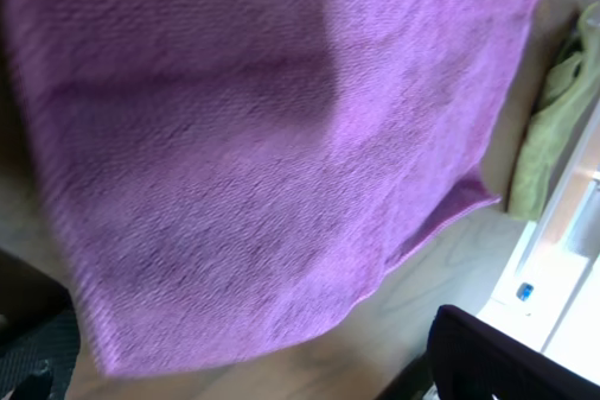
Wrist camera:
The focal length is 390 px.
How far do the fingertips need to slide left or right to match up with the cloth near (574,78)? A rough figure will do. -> Right 0.32 m
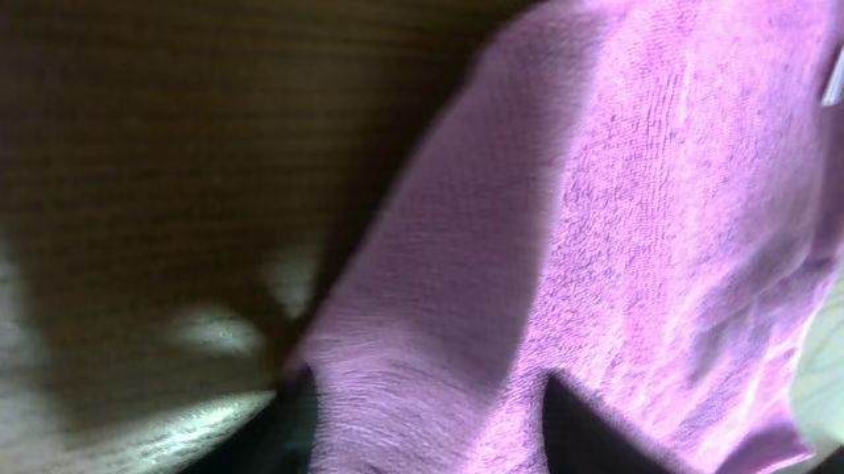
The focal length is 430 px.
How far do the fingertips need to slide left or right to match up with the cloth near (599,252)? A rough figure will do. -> Right 0.05 m
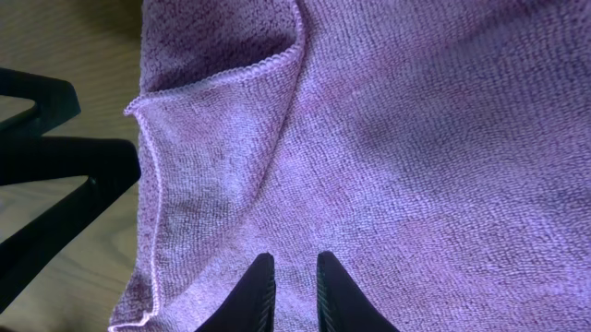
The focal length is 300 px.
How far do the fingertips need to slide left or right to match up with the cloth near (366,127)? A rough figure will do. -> Right 0.03 m
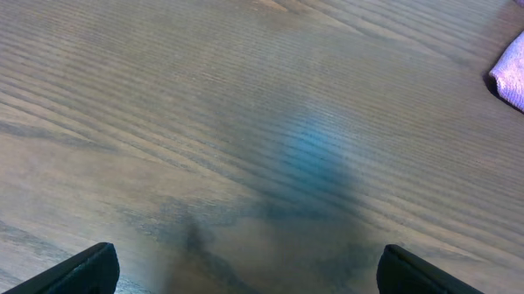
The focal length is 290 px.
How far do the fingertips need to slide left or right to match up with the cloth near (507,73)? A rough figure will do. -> Right 0.23 m
